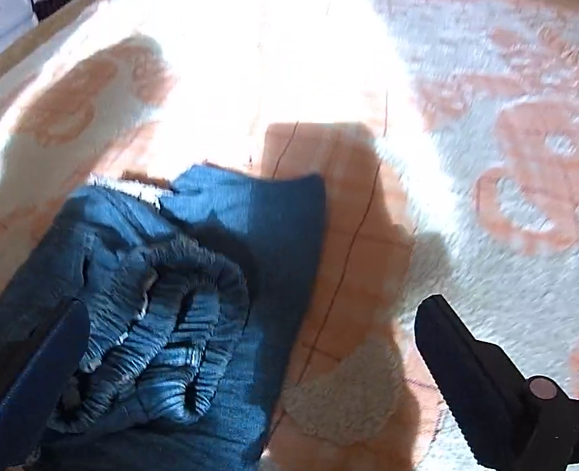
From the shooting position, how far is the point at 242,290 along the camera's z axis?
0.675 feet

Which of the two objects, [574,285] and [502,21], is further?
[502,21]

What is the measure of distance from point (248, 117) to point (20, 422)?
32.8cm

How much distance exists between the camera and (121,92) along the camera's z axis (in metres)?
0.424

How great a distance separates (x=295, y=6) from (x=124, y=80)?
0.900 ft

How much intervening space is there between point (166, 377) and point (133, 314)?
0.108 ft

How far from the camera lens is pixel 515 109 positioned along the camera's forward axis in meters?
0.316

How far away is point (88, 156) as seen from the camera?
35.1 centimetres

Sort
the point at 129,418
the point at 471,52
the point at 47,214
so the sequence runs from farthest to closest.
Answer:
the point at 471,52, the point at 47,214, the point at 129,418

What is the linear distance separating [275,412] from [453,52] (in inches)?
15.59

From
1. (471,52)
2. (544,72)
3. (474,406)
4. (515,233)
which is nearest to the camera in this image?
(474,406)

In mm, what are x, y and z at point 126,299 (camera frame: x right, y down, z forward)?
(-74, 31, 176)

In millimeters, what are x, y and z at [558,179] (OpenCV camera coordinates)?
(202, -35, 256)

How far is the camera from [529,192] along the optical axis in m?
0.253

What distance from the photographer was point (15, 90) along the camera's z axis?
491 mm

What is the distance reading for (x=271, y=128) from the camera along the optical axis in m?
0.341

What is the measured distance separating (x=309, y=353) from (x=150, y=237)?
0.360ft

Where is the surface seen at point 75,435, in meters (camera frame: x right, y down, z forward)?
(-0.102, 0.103, 0.165)

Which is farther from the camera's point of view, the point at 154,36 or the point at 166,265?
the point at 154,36

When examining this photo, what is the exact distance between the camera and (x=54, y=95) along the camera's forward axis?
44.9 centimetres

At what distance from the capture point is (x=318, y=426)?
0.600 feet

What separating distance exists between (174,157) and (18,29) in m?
1.588

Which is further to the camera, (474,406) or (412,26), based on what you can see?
(412,26)
